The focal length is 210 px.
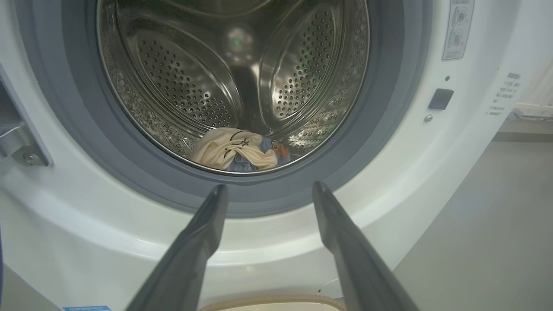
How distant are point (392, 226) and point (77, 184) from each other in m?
0.36

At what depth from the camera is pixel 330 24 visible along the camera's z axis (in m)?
0.47

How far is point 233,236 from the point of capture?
263mm

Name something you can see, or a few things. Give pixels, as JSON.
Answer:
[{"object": "steel drum", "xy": [182, 78]}]

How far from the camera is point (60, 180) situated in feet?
0.65

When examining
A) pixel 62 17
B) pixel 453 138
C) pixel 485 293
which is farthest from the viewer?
pixel 485 293

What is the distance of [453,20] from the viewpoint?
0.514 feet

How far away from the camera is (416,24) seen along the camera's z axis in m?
0.16

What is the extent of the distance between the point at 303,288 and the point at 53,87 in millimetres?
387

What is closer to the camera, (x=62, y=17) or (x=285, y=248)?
(x=62, y=17)

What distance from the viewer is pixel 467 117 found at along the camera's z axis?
8.09 inches

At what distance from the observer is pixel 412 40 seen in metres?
0.17

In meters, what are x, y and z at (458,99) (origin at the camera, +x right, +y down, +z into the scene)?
(0.174, -0.047, 0.194)

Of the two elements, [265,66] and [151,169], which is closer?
[151,169]

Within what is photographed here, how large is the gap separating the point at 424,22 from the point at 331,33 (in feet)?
1.20

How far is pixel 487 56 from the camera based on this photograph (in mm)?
173

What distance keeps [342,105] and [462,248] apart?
563 millimetres

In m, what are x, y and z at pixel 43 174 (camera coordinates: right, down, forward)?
(-0.222, 0.025, 0.194)
